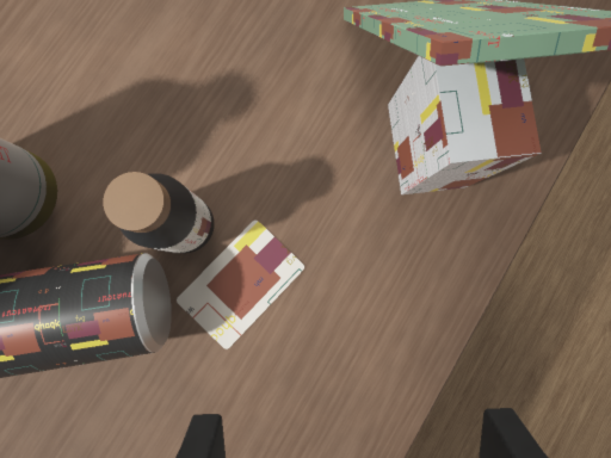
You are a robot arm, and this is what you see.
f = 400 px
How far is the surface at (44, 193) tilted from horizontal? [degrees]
around 89 degrees
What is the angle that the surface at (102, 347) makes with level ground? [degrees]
around 42 degrees
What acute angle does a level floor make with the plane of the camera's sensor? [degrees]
around 6 degrees
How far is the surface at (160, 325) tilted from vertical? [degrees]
around 0 degrees
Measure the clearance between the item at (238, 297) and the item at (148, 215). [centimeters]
around 1.3 centimetres
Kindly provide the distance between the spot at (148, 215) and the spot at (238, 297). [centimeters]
around 12.1 centimetres
